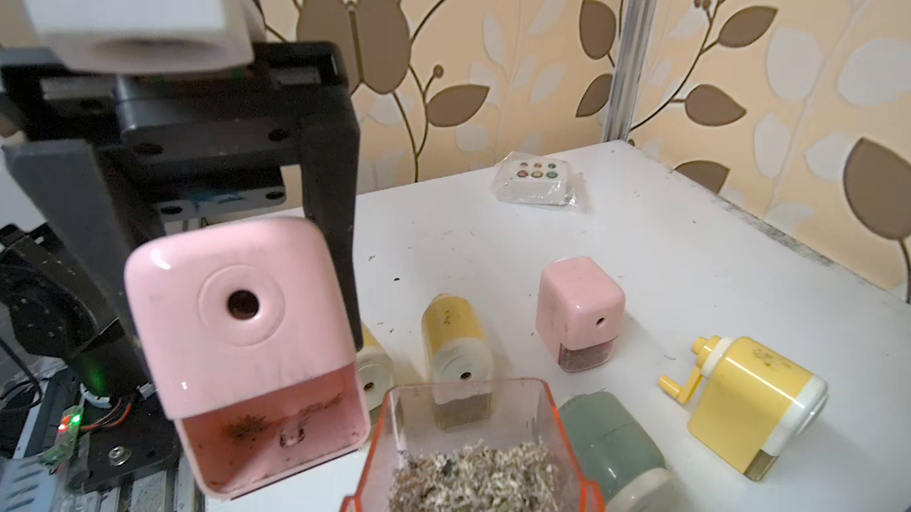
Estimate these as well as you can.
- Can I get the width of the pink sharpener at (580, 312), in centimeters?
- 7.5 centimeters
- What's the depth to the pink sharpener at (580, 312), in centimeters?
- 36.1 centimeters
